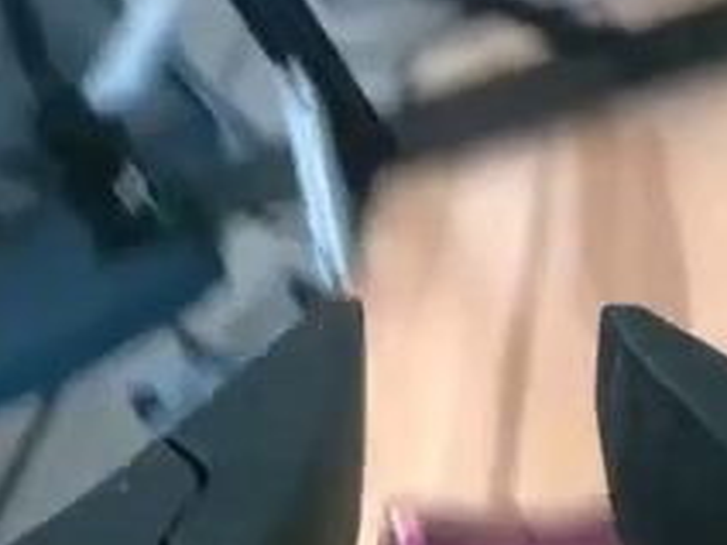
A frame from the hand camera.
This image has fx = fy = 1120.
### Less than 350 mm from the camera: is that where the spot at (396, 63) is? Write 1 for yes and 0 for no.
0

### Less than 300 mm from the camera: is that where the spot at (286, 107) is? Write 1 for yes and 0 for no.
0

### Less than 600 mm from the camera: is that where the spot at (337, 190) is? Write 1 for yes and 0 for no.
0

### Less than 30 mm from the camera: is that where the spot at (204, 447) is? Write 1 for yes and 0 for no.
0

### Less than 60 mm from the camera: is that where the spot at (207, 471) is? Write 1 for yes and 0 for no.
0

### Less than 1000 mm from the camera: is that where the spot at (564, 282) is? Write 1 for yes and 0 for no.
1

